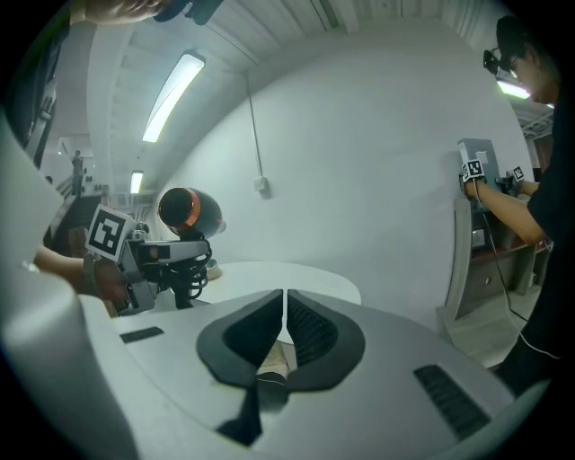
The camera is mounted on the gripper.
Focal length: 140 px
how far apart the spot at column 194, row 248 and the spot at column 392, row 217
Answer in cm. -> 80.7 centimeters
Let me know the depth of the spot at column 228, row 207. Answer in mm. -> 1166 millimeters
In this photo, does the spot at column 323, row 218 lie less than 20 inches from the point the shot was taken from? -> nope
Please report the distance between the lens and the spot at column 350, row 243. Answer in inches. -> 28.6 inches
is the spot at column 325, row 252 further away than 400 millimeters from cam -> yep
